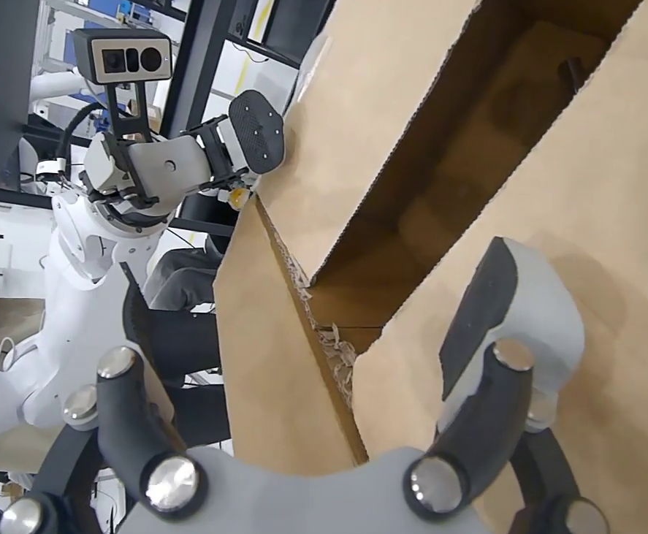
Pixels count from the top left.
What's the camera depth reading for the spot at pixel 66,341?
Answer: Roughly 16.7 inches.
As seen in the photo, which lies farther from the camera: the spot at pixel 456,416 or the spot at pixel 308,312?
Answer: The spot at pixel 308,312.
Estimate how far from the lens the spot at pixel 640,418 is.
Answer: Roughly 3.7 inches.
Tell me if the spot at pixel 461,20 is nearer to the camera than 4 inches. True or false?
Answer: False.
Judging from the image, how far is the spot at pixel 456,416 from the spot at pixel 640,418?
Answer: Roughly 2.5 inches.
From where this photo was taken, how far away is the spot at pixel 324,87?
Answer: Roughly 9.2 inches.
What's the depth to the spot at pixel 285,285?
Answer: Roughly 9.7 inches.
